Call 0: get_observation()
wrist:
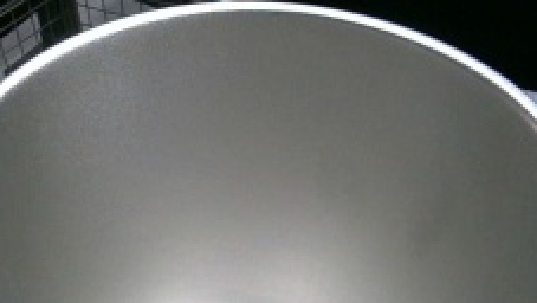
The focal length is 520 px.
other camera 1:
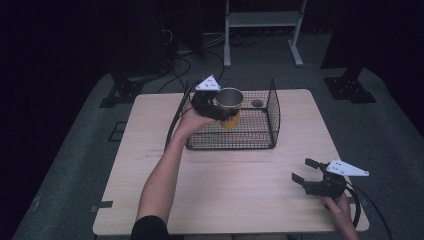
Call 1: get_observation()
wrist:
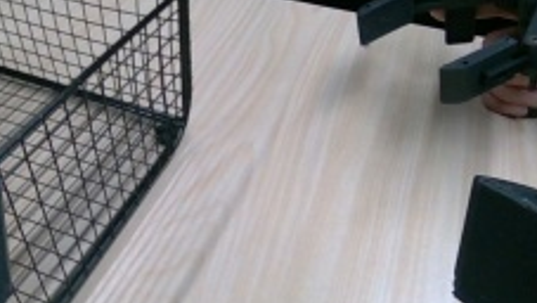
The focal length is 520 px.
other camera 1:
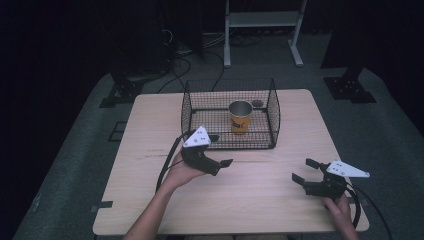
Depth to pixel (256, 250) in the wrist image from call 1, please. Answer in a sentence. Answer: From the lens, pixel (256, 250) in the wrist image from call 1 is about 27.7 cm away.
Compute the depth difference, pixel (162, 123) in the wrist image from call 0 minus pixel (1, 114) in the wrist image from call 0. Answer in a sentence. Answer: Relative to the camera, pixel (162, 123) in the wrist image from call 0 is deeper than pixel (1, 114) in the wrist image from call 0 by 2.4 cm.
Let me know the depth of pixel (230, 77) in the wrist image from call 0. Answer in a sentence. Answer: Pixel (230, 77) in the wrist image from call 0 is at a depth of 9.1 cm.
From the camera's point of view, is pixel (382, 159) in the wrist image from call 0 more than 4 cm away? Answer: yes
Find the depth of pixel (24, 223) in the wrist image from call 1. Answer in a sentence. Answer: The estimated depth of pixel (24, 223) in the wrist image from call 1 from the camera is 26.8 cm.
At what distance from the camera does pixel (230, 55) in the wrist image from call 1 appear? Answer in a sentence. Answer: The distance from the camera to pixel (230, 55) in the wrist image from call 1 comes out to 42.0 cm.
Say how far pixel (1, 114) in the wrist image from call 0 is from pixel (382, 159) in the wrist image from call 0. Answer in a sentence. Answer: In the real scene, pixel (1, 114) in the wrist image from call 0 and pixel (382, 159) in the wrist image from call 0 are separated by 6.2 cm, point to point.
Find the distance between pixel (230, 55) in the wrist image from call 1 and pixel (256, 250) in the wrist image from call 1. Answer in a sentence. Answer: Taking depth into account, pixel (230, 55) in the wrist image from call 1 and pixel (256, 250) in the wrist image from call 1 are 19.5 cm apart.
